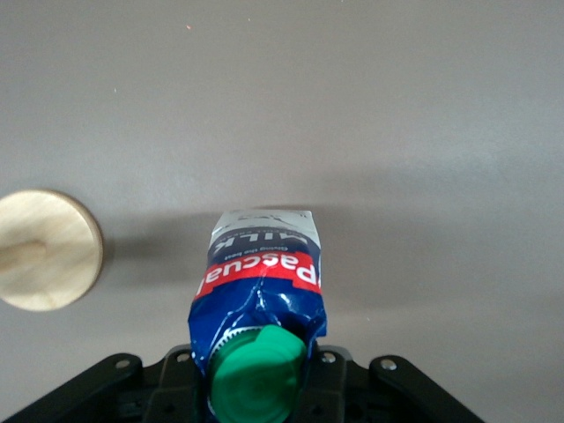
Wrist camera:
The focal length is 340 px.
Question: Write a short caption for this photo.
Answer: Blue milk package and round wooden object

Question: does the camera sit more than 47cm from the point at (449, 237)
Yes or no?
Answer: No

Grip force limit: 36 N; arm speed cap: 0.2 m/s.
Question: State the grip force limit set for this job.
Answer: 36 N

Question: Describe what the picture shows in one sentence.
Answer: A blue, red and white package with a green cap sits at a black gripper on a plain grey surface, with a round light-wood object at the left edge.

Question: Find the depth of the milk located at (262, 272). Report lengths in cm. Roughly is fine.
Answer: 13cm or so.

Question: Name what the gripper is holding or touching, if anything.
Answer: A blue package with a green cap

